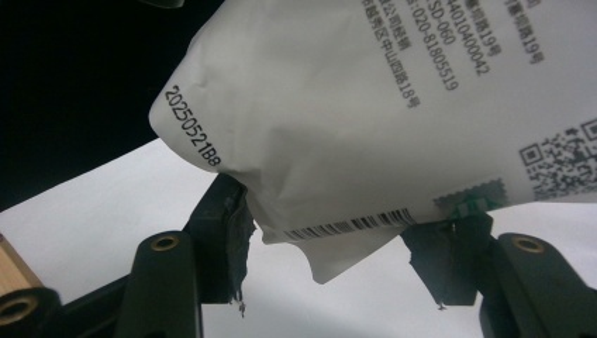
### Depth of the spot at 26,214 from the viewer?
0.264 m

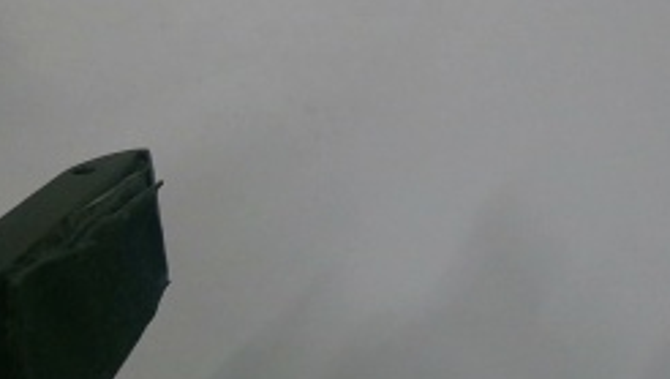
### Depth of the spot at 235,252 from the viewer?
0.146 m

